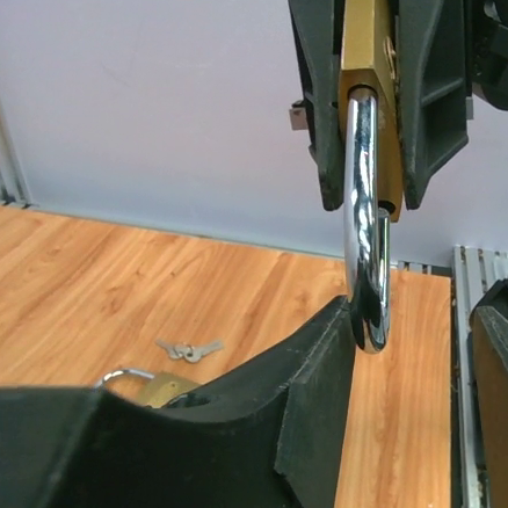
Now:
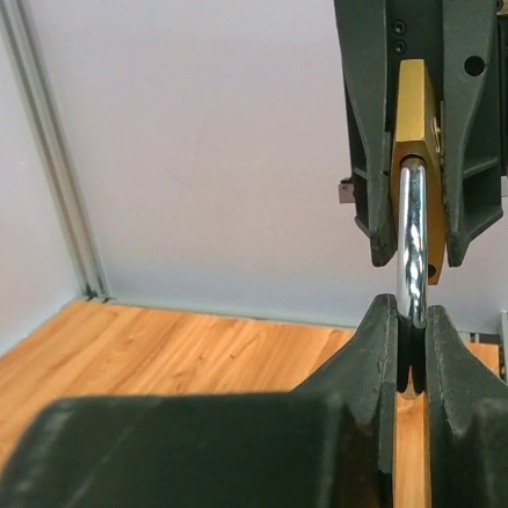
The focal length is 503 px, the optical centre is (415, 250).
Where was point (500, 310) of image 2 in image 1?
[454, 244]
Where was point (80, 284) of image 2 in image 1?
out of view
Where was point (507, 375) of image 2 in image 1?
[458, 307]
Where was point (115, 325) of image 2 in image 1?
[38, 233]
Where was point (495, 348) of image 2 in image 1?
[447, 281]
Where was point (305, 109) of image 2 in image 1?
[263, 9]
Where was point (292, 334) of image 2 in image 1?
[239, 254]
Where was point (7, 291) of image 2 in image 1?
out of view
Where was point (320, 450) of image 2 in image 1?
on the gripper
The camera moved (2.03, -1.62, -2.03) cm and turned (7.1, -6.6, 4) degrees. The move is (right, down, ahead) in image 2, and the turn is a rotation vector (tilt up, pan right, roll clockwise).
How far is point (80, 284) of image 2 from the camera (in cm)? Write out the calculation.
Match in image 1: out of view, so can't triangulate
Estimated depth: about 86.9 cm
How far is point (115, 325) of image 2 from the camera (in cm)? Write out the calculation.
Match in image 1: (38, 233)
Lens distortion: too large to triangulate
Estimated depth: about 77.5 cm
